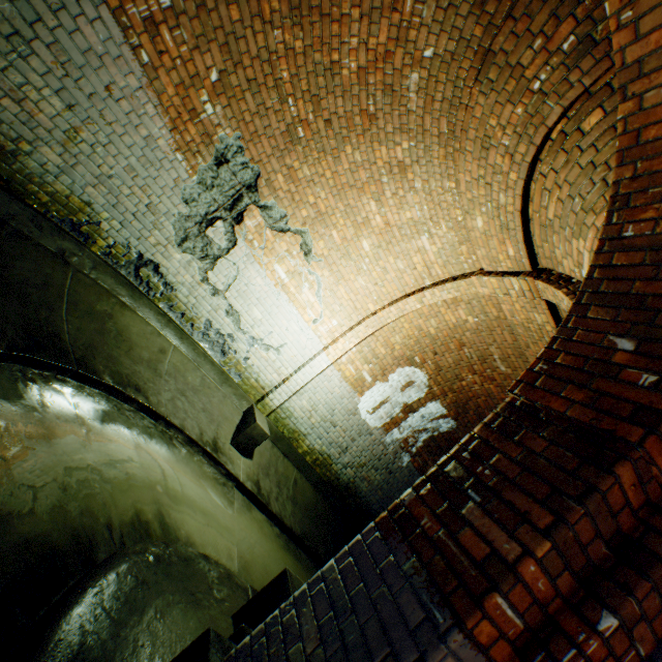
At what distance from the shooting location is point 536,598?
132 centimetres

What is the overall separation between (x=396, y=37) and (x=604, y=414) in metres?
3.74

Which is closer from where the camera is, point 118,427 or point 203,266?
point 118,427

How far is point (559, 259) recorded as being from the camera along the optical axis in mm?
3674

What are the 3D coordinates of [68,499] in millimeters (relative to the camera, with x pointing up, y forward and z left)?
(-1162, 2289, 1813)

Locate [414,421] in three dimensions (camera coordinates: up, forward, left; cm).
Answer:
(-196, 717, -180)

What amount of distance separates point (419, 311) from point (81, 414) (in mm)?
5132

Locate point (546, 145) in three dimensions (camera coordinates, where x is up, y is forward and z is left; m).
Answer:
(1.73, 3.08, -2.01)

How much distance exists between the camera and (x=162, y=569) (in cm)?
238

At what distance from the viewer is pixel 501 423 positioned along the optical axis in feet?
6.07

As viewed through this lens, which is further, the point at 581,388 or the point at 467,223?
the point at 467,223

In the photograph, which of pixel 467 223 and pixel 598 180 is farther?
pixel 467 223

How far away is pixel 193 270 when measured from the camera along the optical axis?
16.1ft

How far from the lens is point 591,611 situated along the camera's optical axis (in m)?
1.28

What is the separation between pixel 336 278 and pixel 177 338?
282 centimetres

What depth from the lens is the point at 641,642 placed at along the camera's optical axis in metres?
1.32

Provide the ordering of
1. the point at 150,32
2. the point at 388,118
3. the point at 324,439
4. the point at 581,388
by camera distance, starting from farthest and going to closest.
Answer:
the point at 324,439 → the point at 388,118 → the point at 150,32 → the point at 581,388

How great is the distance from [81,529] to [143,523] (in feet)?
1.94

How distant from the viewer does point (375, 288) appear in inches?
238

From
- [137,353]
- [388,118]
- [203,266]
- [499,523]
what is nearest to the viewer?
[499,523]

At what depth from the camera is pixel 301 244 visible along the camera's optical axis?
18.0ft

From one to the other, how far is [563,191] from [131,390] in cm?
496

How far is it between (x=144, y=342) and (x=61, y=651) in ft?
11.7
